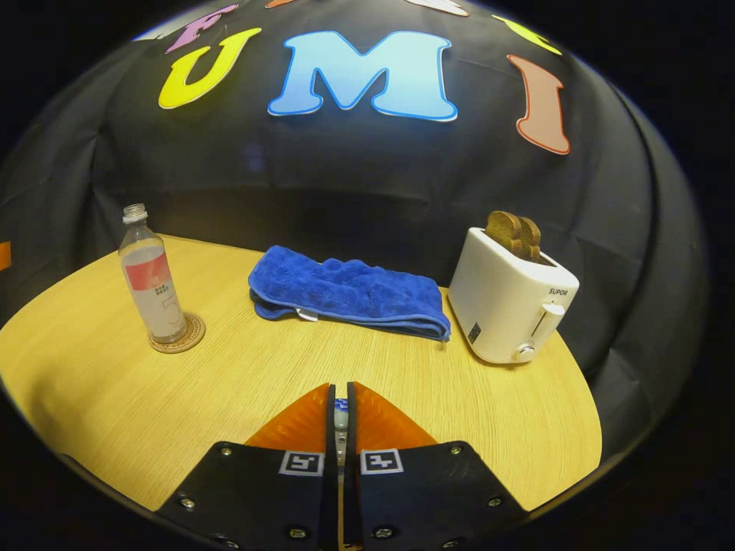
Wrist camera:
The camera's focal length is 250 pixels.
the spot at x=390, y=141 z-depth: 0.387 m
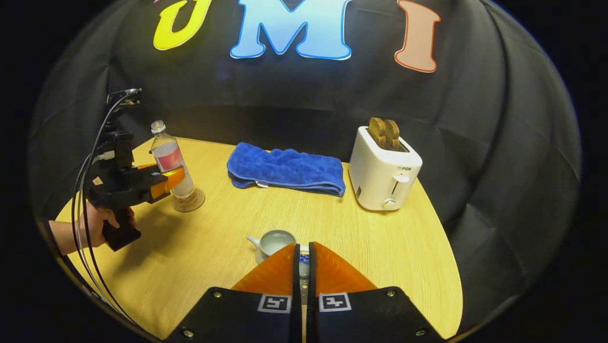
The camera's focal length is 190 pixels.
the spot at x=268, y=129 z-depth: 0.598 m
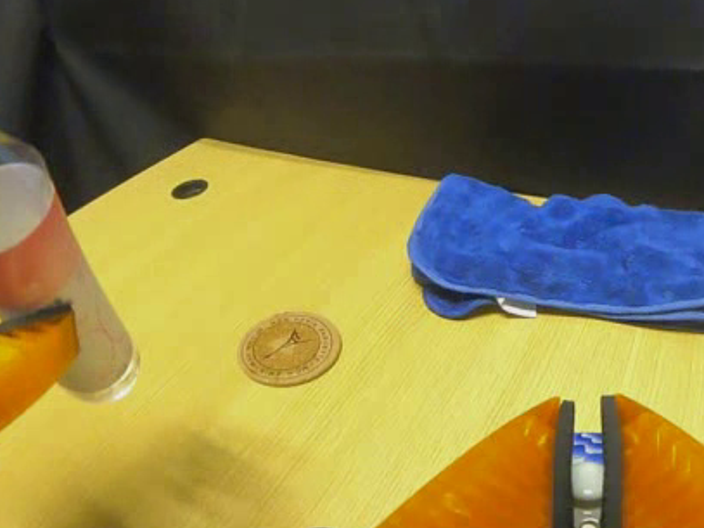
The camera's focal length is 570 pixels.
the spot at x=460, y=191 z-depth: 0.562 m
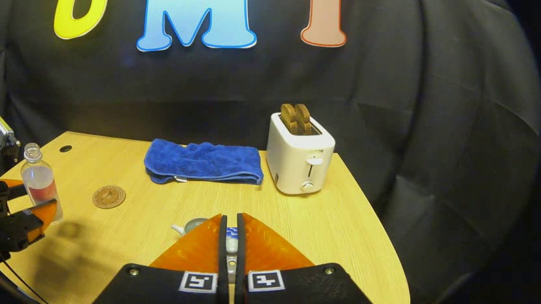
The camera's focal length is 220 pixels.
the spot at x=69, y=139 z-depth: 0.564 m
